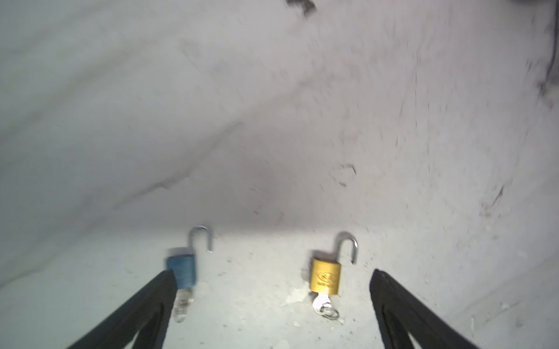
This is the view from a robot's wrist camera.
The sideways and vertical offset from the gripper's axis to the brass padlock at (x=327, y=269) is 5 cm to the right and 6 cm down.
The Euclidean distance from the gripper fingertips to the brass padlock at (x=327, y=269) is 9 cm.
